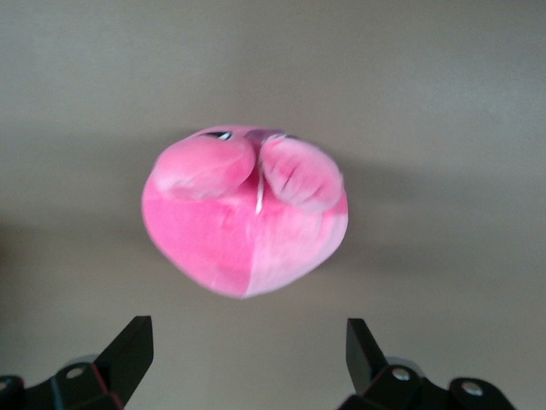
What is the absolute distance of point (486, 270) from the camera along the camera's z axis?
0.404m

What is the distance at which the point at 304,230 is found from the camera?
240 mm

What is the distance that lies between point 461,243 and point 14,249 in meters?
0.525

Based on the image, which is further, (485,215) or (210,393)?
(210,393)

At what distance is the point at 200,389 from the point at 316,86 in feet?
1.337

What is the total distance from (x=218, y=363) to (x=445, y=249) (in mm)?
320

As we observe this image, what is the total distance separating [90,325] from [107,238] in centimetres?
12.2

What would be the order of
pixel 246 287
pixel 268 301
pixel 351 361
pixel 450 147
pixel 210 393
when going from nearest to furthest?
pixel 351 361
pixel 246 287
pixel 450 147
pixel 268 301
pixel 210 393

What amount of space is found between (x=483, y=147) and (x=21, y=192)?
51.2 cm

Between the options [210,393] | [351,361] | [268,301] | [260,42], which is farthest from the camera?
[210,393]

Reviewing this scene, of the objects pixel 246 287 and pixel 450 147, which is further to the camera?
pixel 450 147

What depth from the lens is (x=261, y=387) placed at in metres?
0.441

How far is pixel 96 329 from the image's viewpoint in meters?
0.409

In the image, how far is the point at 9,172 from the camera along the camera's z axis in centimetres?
35.3

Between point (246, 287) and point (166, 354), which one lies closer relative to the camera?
point (246, 287)

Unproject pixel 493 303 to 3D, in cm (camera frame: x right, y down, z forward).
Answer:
(27.9, 12.4, 41.7)

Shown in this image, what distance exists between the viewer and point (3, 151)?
34.7 cm

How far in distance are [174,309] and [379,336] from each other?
0.262 m

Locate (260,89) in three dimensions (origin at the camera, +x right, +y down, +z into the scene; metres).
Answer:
(-0.015, -0.120, 0.339)

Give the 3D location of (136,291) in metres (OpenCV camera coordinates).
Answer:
(-0.167, 0.103, 0.397)

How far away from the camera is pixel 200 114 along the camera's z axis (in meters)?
0.344

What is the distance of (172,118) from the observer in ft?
1.128

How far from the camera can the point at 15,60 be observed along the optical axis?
12.76 inches
